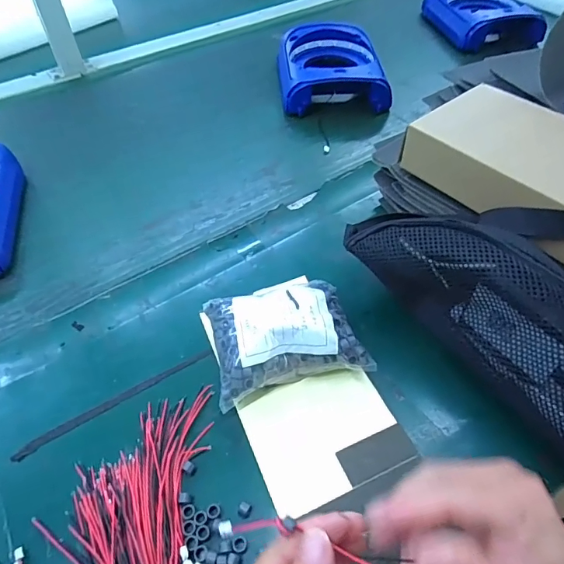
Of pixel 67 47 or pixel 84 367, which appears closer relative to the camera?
pixel 84 367

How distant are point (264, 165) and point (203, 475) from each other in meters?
0.426

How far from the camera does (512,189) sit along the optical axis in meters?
0.392

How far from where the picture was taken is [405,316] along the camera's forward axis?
415 mm

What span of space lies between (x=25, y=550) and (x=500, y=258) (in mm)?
414

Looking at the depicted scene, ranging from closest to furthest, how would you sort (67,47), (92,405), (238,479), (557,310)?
(557,310) → (238,479) → (92,405) → (67,47)

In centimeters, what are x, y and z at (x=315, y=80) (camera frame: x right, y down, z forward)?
(5.0, -30.4, 65.2)

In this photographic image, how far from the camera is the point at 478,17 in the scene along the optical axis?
0.774 meters

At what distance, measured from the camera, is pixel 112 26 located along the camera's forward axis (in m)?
0.887

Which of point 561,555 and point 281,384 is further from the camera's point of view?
point 281,384

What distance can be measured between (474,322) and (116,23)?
3.024 feet

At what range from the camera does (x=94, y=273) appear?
494mm

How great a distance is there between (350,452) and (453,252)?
18.6 centimetres

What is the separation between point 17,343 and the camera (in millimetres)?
431

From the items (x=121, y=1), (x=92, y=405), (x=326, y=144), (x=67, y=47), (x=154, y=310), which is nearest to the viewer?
(x=92, y=405)

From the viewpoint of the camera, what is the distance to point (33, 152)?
68.9 cm

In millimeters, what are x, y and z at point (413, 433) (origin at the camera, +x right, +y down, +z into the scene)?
(112, 129, 367)

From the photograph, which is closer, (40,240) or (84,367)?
(84,367)

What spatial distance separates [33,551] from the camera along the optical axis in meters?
0.314

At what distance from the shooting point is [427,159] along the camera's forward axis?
1.475ft

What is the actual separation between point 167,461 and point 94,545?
73 mm

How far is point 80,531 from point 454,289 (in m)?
0.350

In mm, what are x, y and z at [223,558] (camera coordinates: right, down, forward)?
(-41, 194, 302)
